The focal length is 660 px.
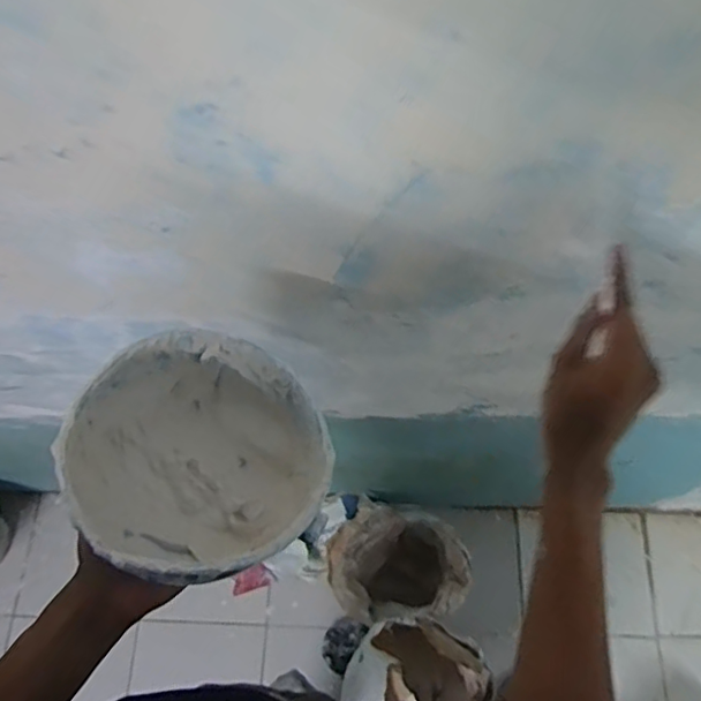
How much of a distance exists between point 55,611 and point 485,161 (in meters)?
0.46

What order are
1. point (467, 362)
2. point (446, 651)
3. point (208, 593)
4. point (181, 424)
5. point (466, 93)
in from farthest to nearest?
point (208, 593) → point (446, 651) → point (467, 362) → point (181, 424) → point (466, 93)

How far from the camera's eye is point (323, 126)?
45.7cm

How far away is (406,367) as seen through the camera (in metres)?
0.84

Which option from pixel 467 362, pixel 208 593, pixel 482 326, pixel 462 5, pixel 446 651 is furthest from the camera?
pixel 208 593

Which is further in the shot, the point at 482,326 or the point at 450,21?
the point at 482,326

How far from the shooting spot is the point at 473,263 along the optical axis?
24.42 inches

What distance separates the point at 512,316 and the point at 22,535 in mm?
1550

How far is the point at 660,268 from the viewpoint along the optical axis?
604 millimetres

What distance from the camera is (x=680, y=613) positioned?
1.61m

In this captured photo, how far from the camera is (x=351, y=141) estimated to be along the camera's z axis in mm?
466

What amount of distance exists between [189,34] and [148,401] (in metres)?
0.28

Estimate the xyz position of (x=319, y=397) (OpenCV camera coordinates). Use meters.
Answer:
(-0.044, 0.067, 0.954)

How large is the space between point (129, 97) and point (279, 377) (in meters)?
0.24

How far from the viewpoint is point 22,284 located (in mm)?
709

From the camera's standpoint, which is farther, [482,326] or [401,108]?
[482,326]

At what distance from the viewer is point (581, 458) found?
485 mm

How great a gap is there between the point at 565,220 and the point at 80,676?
52.0 cm

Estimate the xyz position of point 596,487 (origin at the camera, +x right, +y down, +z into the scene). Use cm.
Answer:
(18.1, 10.1, 48.7)

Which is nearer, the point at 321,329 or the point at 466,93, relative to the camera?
the point at 466,93

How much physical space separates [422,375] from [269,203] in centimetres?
38.7

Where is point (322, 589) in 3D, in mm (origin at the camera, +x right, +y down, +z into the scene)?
(-69, 583, 1612)

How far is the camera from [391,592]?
161.5 centimetres
